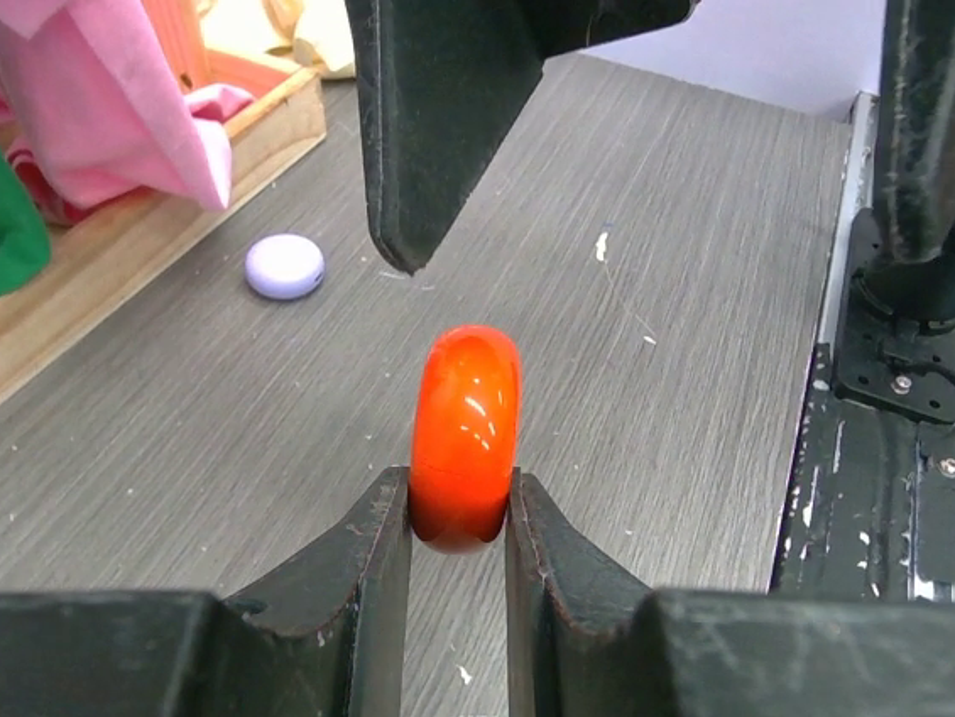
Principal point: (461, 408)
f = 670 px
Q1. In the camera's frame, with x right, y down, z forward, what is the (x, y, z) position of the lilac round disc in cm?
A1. [-11.0, -8.7, 40.6]

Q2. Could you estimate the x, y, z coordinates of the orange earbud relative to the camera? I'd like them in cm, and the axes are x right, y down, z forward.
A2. [0.2, -0.4, 12.4]

